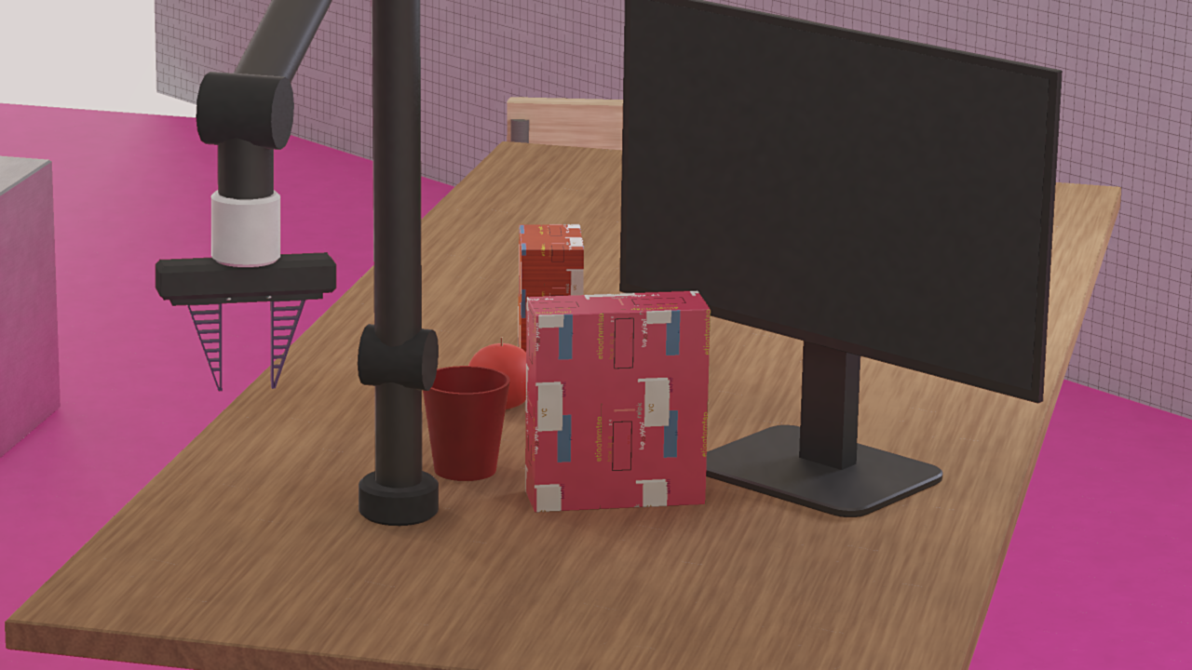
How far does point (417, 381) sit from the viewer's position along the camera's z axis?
334.3cm

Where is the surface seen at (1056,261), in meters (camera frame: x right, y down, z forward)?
(0.572, -0.092, 4.291)

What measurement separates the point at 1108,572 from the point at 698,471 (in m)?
2.411

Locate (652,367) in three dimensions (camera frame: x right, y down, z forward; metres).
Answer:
(0.055, 0.032, 3.400)

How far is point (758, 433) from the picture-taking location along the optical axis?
11.915ft

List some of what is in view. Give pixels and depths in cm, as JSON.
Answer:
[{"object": "box", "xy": [616, 400], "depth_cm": 340.4}]

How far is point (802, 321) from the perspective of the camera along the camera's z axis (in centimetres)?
350.5

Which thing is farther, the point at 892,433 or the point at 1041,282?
the point at 892,433

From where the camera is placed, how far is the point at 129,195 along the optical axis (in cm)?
783.0

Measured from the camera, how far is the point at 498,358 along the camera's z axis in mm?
3688

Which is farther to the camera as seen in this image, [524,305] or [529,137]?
[529,137]

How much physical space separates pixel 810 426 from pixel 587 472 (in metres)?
0.262

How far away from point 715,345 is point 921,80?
684mm

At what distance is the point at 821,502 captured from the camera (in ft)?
11.280

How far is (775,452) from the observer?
3574 mm

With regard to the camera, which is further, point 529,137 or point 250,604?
point 529,137

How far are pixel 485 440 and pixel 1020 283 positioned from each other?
571 mm

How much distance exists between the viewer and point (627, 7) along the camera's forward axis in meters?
3.566
